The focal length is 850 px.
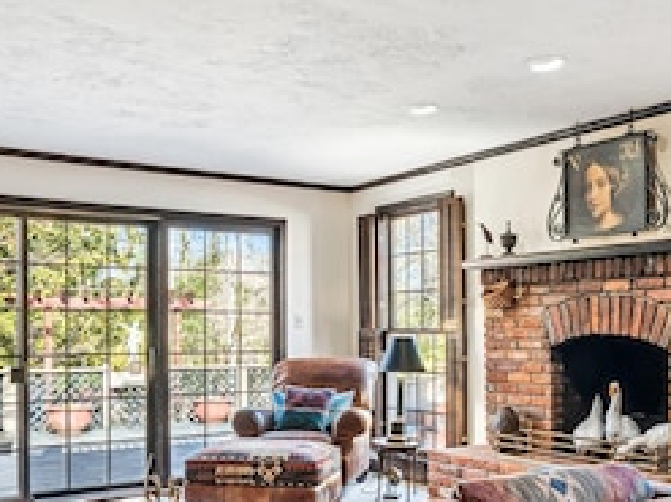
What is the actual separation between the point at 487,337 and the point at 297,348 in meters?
1.96

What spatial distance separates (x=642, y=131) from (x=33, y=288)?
4.08 m

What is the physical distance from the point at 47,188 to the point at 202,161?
103 centimetres

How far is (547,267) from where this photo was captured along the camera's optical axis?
5.04 meters

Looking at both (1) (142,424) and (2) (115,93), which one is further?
(1) (142,424)

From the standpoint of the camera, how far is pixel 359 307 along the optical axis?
7023mm

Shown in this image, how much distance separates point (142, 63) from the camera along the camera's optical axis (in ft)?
13.4

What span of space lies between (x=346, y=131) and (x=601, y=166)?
1.56 meters

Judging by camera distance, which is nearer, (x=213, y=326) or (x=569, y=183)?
(x=569, y=183)

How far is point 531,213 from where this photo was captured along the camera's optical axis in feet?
17.5

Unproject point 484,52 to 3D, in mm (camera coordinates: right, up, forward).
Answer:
(677, 865, 3804)

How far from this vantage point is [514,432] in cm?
505

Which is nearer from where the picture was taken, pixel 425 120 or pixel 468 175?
pixel 425 120

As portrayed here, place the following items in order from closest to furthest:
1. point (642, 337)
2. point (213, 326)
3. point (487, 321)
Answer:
1. point (642, 337)
2. point (487, 321)
3. point (213, 326)

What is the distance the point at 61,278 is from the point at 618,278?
3.77 m

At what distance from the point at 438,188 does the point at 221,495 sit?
2.67m

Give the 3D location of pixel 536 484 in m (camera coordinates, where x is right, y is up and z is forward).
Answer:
(0.49, -0.57, 1.97)

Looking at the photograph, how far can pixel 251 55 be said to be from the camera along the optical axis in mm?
3933

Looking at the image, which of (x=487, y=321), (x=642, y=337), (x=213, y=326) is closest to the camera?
(x=642, y=337)

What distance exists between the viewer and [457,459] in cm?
494

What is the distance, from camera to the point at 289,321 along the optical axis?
6.93 meters

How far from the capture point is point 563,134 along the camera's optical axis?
5117mm

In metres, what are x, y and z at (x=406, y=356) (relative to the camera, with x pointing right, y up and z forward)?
(0.50, -0.73, 5.73)
